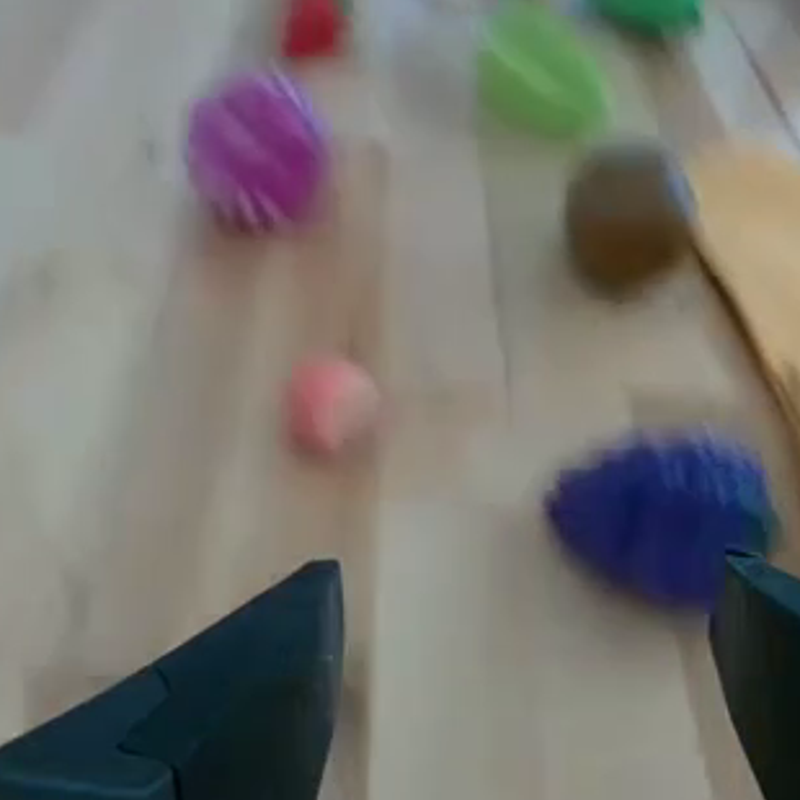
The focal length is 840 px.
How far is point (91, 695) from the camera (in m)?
0.205
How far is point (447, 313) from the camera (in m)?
0.313
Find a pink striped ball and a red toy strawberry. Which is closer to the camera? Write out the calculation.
Pink striped ball: pixel (256, 145), depth ≈ 30.1 cm
Red toy strawberry: pixel (313, 40), depth ≈ 41.7 cm
Comparison: 30.1 < 41.7
Closer: pink striped ball
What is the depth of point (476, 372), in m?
0.295
